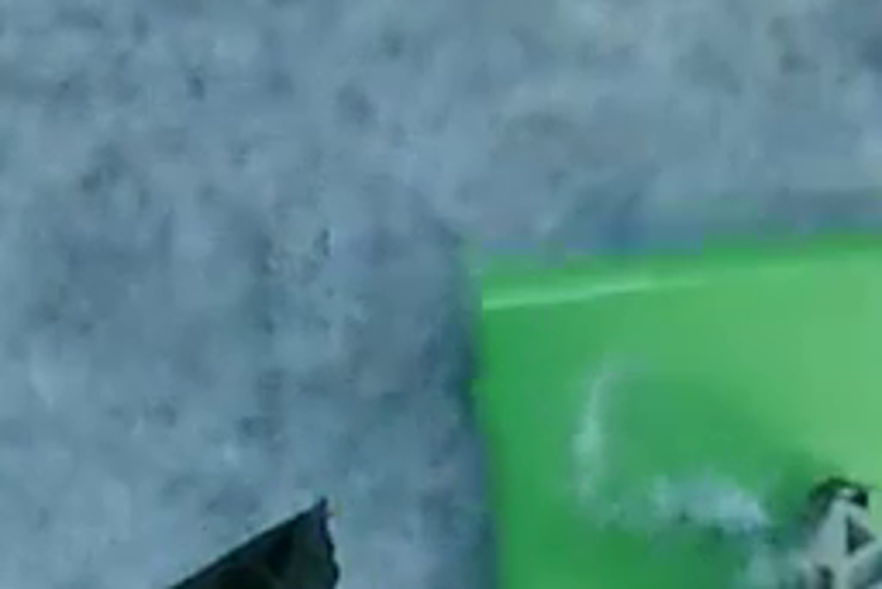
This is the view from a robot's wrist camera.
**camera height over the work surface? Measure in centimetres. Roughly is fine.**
The camera is 12cm above the work surface.

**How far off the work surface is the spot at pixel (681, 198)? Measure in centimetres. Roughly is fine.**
The spot at pixel (681, 198) is 0cm above the work surface.

